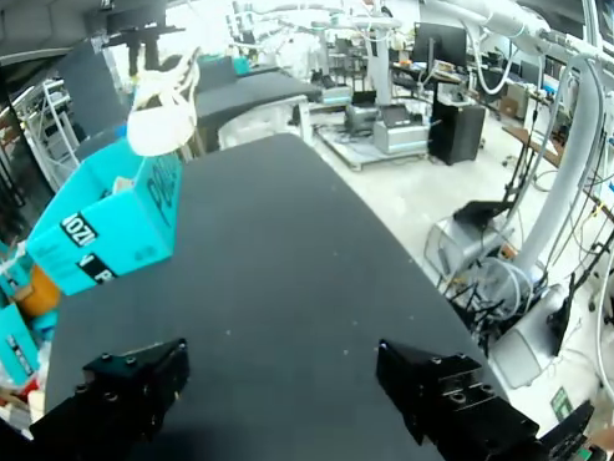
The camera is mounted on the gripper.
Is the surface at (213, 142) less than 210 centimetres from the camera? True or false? True
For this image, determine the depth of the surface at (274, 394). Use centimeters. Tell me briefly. The surface at (274, 394) is at a depth of 25.4 centimetres.
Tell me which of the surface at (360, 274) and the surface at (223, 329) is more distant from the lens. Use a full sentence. Of the two, the surface at (360, 274) and the surface at (223, 329), the farther is the surface at (360, 274).
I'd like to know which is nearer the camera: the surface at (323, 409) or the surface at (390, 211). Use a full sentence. Between the surface at (323, 409) and the surface at (390, 211), the one more in the foreground is the surface at (323, 409).
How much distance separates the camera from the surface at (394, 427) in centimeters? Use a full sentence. The z-distance from the camera to the surface at (394, 427) is 21.2 centimetres.
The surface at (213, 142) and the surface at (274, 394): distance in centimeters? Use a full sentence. The distance separating the surface at (213, 142) and the surface at (274, 394) is roughly 133.6 centimetres.
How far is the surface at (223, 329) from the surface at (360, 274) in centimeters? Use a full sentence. Between the surface at (223, 329) and the surface at (360, 274), the distance is 20.6 centimetres.
